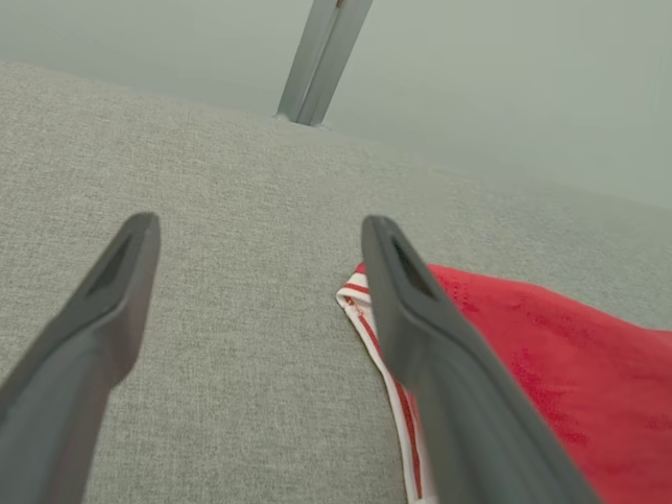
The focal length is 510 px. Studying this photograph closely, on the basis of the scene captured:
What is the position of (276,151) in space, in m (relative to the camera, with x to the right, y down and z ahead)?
(-0.046, -0.078, 0.386)

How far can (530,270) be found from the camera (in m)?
0.38

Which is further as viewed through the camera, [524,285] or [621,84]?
[621,84]

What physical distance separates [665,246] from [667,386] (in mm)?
321

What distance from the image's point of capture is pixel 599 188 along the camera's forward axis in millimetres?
974

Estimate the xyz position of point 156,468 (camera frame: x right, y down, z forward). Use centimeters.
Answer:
(-6.5, 7.9, 18.2)

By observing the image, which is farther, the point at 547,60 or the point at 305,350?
the point at 547,60

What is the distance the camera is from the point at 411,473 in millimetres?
224

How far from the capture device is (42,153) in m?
0.28

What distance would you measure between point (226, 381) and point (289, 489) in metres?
0.05

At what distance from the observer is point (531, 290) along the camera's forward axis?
25.8cm

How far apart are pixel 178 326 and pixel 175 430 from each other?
49 millimetres

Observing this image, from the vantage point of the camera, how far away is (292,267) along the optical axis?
28.6 centimetres

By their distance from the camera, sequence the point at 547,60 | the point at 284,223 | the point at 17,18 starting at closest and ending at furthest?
the point at 284,223 < the point at 17,18 < the point at 547,60

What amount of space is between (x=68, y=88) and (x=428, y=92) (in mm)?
558

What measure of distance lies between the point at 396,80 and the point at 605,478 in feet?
2.07

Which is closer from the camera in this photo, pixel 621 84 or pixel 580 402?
pixel 580 402

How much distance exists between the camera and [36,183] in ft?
0.84

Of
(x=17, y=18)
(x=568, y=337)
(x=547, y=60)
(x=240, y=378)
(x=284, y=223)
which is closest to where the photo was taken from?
(x=240, y=378)

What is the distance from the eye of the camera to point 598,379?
0.25m

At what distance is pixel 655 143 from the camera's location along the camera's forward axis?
930 millimetres

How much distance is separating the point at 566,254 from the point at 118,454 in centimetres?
35.6

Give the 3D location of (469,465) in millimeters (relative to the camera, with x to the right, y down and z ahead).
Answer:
(16, 26, 68)
